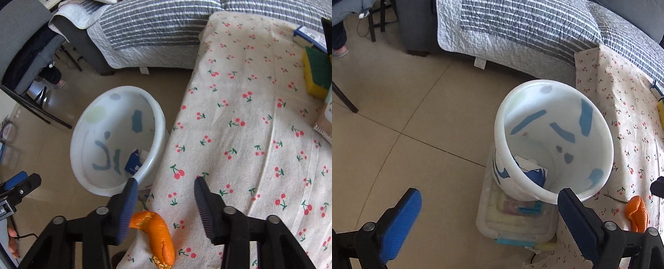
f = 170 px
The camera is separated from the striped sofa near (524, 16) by 420 mm.
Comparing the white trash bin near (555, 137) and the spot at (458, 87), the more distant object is the spot at (458, 87).
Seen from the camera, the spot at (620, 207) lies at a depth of 177 mm.
